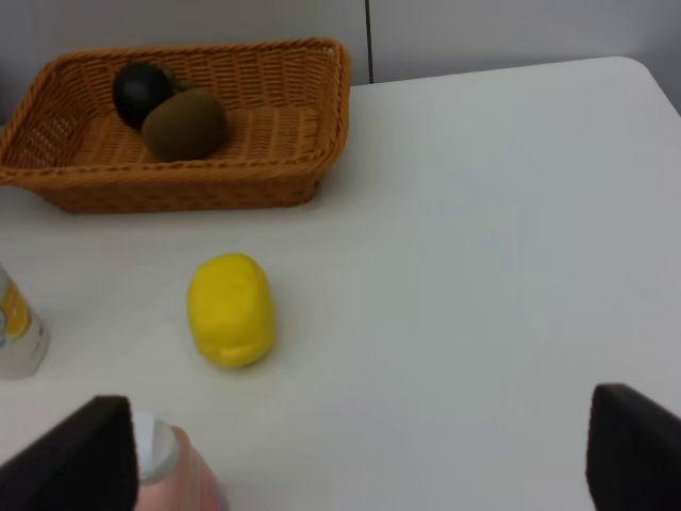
> Answer this for the image: the pink white-capped bottle seen at (171, 468) closer to the camera than the yellow lemon seen at (231, 309)?
1: No
2: Yes
2
> Could you tell me how far apart the spot at (370, 265) and the yellow lemon seen at (231, 309) really are?
1: 64 millimetres
2: 130 millimetres
3: 264 millimetres
2
> Say the depth of the spot at (78, 54).
1: 305 millimetres
2: 624 millimetres
2
> the spot at (180, 238) or the spot at (116, 133) nearer to camera
1: the spot at (116, 133)
2: the spot at (180, 238)
2
> How far does the camera sit from the spot at (593, 131)?
1: 583 millimetres
2: 297 millimetres
1
> What's the distance to the spot at (219, 203) from the camera position?
1: 794 millimetres
2: 546 millimetres
2
> What's the range from the camera to the spot at (138, 338)?
1: 472 millimetres
2: 239 millimetres
1
